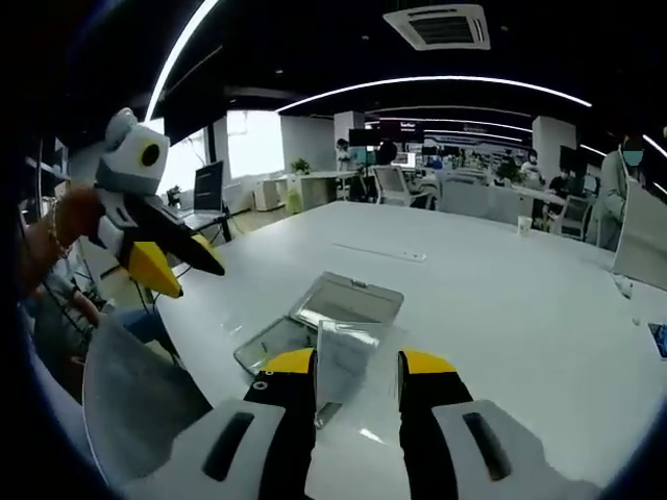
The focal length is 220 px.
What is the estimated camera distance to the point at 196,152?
3228 millimetres

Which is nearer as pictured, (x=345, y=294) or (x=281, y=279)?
(x=345, y=294)

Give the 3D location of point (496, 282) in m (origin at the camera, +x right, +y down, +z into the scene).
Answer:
(0.371, 0.075, 0.466)

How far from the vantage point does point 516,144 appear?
13.509 feet

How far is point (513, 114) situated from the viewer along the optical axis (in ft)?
11.865

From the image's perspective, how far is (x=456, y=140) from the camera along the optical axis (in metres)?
5.074

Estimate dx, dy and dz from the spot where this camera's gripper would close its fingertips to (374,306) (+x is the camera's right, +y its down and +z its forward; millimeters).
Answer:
(27, 30, 214)

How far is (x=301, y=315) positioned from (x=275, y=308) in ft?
0.368

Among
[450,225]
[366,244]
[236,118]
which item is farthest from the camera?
[236,118]

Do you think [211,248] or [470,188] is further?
[470,188]

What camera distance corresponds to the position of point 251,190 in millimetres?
4633

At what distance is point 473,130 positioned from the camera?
4679 mm

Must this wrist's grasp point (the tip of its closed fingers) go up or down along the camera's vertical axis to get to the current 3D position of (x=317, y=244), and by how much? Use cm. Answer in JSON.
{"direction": "up", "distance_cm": 8.7}

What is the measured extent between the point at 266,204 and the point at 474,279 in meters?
4.769

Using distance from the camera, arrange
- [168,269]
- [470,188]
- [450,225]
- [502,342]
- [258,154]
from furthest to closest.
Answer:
[258,154] > [470,188] > [450,225] > [502,342] > [168,269]

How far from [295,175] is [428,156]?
12.459 ft

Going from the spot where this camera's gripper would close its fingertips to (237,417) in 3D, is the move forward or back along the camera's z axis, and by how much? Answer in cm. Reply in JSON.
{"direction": "back", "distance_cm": 8.1}

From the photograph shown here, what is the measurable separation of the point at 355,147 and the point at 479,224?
3845 mm

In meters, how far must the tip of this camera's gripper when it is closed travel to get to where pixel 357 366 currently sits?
0.174

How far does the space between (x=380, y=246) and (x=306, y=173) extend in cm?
419.9

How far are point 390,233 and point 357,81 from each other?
4.302 meters

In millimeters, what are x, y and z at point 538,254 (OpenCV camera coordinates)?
(684, 5, 583)

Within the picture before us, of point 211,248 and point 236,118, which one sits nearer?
point 211,248

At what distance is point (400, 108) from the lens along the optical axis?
16.856 ft

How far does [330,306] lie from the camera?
1.188ft

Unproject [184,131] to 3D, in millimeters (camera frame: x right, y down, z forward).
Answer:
(-741, -545, 657)

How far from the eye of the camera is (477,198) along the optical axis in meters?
0.999
